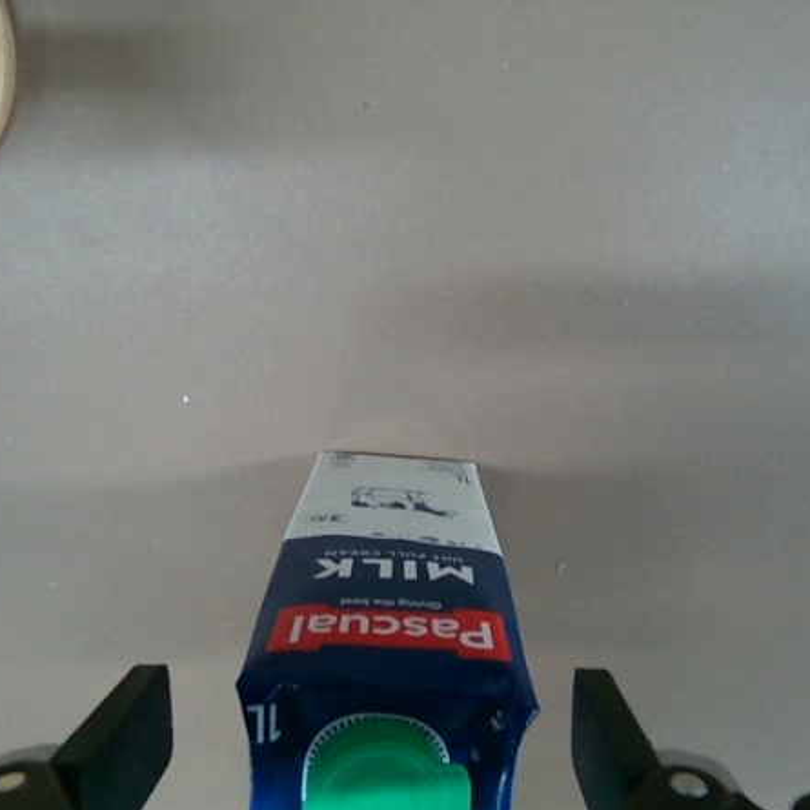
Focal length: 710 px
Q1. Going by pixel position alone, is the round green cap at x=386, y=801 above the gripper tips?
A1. No.

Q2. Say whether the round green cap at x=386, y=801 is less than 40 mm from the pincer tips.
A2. Yes.

